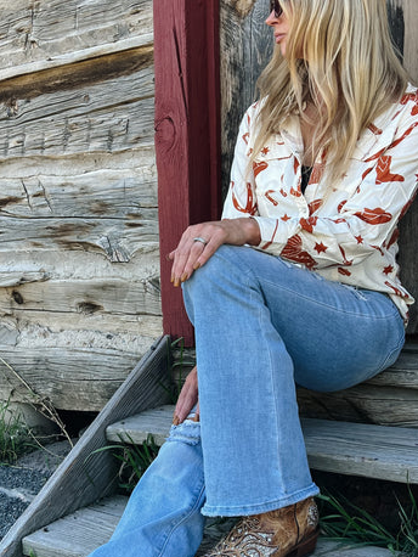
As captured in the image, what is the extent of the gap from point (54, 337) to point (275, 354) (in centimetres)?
150

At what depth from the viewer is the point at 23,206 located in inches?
120

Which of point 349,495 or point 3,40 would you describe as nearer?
point 349,495

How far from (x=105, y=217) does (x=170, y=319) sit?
488 mm

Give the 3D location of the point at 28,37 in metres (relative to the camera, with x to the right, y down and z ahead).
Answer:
(-0.66, -0.88, 2.98)

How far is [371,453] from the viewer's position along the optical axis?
1902mm

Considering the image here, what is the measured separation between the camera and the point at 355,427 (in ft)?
6.92

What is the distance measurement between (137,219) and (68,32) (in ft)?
2.36

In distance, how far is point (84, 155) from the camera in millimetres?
2887

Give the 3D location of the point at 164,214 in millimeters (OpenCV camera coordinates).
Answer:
(-142, -202, 2581)

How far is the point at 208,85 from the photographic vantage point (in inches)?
102

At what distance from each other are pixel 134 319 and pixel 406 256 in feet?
3.18

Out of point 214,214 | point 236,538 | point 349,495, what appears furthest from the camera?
point 214,214

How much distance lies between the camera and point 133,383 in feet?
7.82

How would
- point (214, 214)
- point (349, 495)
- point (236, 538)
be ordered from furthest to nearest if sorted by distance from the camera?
point (214, 214)
point (349, 495)
point (236, 538)

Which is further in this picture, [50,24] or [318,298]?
[50,24]

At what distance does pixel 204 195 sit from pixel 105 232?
1.46 ft

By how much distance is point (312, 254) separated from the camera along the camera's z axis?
1924 millimetres

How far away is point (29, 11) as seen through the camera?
297cm

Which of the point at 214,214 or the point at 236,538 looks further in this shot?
the point at 214,214

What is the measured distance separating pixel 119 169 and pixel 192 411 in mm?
1073

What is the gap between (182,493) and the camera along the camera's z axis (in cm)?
180

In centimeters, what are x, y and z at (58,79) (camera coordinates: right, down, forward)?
(-54, -71, 292)
